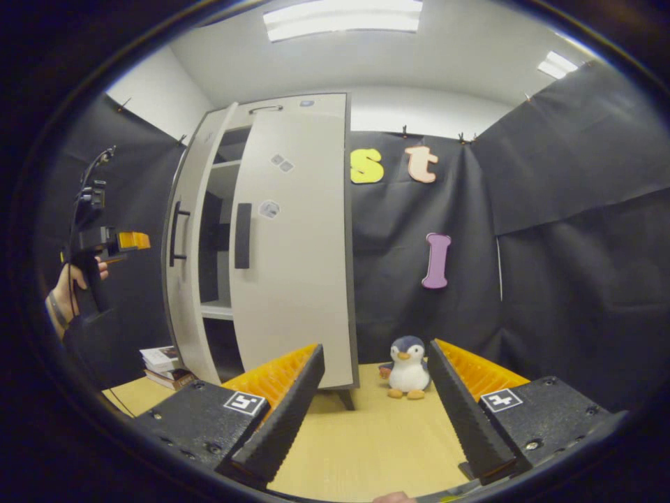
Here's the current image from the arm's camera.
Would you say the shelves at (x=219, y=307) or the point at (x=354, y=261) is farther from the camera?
The point at (x=354, y=261)

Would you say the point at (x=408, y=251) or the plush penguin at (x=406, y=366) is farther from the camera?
The point at (x=408, y=251)

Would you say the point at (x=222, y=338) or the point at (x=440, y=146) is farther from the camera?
The point at (x=440, y=146)

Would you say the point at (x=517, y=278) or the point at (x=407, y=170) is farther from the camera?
The point at (x=407, y=170)

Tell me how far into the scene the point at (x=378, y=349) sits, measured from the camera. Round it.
1.00 m

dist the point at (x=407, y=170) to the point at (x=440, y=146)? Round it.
0.31 m

